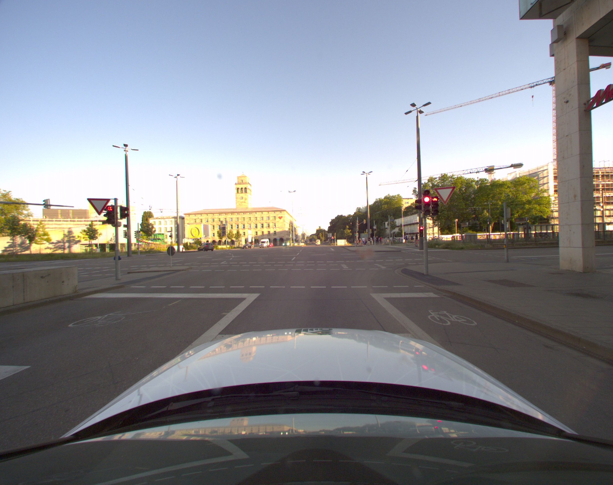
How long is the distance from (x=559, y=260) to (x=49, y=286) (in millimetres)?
17971

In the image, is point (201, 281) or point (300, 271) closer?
point (201, 281)

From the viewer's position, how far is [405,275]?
994cm

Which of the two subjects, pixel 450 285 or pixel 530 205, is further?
pixel 530 205

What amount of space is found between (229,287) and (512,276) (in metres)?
10.5

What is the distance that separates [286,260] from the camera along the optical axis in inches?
711

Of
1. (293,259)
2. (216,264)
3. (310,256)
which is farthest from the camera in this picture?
(310,256)

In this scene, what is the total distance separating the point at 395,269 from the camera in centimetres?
1189

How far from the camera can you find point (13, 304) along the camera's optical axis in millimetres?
5296

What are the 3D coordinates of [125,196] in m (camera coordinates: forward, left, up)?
(30.31, 24.42, 5.86)

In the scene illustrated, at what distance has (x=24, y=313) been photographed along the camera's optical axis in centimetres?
511

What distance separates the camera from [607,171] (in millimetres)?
70875

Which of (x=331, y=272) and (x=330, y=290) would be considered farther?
(x=331, y=272)

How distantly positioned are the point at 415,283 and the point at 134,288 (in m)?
9.70

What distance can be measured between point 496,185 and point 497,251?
6353 cm

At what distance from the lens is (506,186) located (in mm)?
62256

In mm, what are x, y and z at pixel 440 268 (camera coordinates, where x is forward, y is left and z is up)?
(11655, -6564, -1363)

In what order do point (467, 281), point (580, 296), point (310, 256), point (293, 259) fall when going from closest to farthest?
point (580, 296)
point (467, 281)
point (293, 259)
point (310, 256)

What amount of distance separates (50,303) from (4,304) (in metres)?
0.72

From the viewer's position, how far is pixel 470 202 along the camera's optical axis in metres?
70.4

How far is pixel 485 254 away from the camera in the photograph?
59.4 feet

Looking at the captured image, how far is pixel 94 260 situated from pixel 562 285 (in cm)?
3848

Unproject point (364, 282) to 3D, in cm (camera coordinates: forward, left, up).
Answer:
(851, -199, -150)
